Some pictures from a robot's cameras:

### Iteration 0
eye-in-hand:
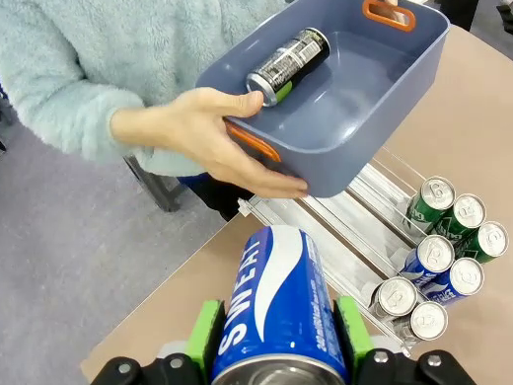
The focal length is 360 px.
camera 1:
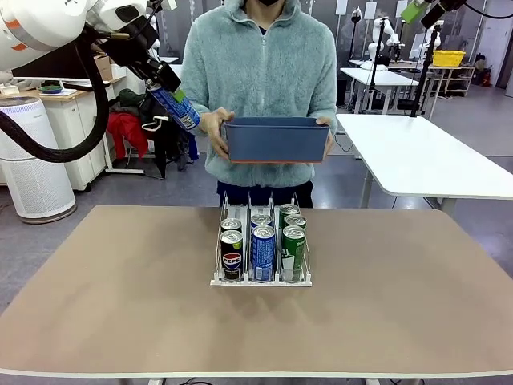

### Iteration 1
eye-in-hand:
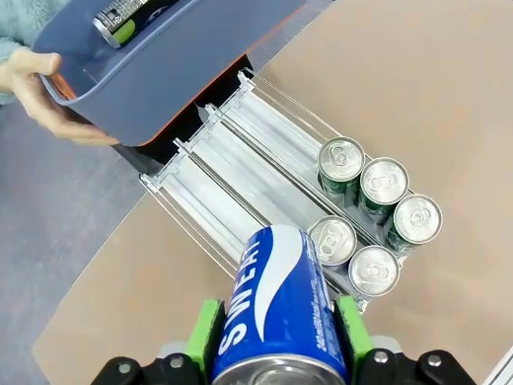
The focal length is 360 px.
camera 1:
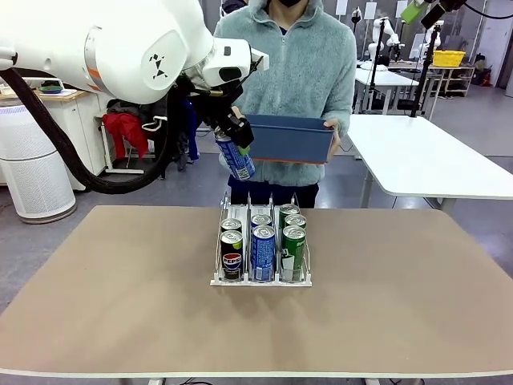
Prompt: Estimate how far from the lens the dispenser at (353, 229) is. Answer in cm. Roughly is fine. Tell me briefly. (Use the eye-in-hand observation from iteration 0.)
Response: 59 centimeters.

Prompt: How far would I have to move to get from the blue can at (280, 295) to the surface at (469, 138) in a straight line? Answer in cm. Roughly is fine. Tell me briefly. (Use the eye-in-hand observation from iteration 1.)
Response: Looks like 49 centimeters.

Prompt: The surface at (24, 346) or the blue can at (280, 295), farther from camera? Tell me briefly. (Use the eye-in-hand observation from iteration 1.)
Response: The surface at (24, 346) lies farther out.

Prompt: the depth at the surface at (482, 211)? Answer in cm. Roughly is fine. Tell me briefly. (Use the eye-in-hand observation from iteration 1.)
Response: Somewhere near 45 centimeters.

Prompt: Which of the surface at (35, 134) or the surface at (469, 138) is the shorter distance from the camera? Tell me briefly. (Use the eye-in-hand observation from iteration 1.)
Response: The closer one is the surface at (469, 138).

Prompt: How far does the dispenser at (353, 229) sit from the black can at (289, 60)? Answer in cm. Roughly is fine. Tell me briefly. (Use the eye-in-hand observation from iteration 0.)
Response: Just about 31 centimeters.

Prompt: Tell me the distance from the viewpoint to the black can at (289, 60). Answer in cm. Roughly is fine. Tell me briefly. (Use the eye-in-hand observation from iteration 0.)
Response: I'd estimate 44 centimeters.

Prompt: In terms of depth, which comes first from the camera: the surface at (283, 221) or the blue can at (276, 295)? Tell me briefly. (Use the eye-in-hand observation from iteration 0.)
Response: The closer one is the blue can at (276, 295).

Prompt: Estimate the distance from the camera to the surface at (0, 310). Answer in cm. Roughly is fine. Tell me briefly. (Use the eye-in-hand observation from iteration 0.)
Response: It's roughly 157 centimeters from the lens.

